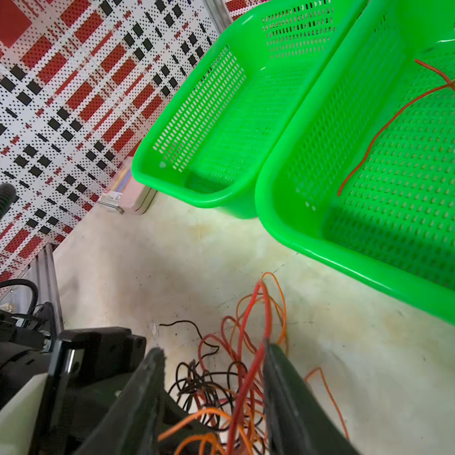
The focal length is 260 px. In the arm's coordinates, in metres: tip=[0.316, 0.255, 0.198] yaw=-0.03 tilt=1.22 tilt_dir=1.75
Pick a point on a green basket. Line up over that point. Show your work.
Green basket: pixel (447, 225)
Spot straight below the gripper: (318, 414)
Error right in the image ≈ 0.151 m
Error up in the image ≈ 0.124 m
Image right, in the arm's axes = (cos(yaw), sin(yaw)) = (cos(-0.03), sin(-0.03)) = (1.000, -0.030)
Image up, in the arm's axes = (-sin(yaw), cos(yaw)) = (0.030, 1.000)
Move = error right · image right + error up · image up = 0.151 · (1.000, -0.030) + 0.124 · (0.030, 1.000) = (0.155, 0.119) m
Target = tip + move = (0.316, 0.255) + (0.155, 0.119) = (0.471, 0.374) m
Distance to move = √(0.155² + 0.119²) = 0.195 m
Already lined up (within 0.02 m)? 0.195 ≥ 0.02, so no
